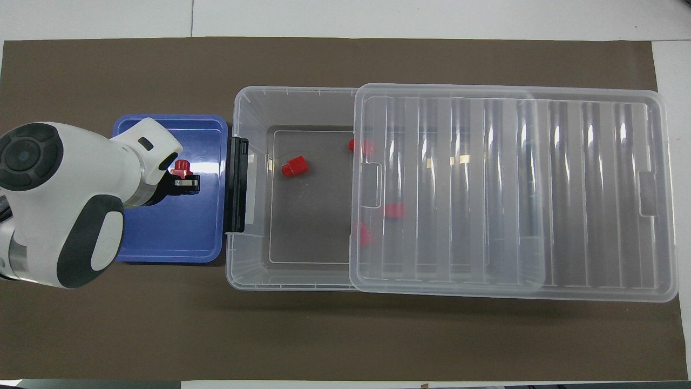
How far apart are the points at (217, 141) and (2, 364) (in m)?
0.670
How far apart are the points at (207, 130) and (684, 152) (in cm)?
112.5
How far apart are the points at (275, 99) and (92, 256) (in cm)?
57.9
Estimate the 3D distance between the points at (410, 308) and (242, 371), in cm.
39.6
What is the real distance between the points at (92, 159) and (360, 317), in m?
0.615
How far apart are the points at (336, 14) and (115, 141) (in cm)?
64.1
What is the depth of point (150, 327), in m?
0.817
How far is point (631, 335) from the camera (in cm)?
81.8
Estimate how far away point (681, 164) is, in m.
0.863
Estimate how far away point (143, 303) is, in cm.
82.1
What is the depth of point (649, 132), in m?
0.678
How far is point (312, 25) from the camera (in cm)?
90.8
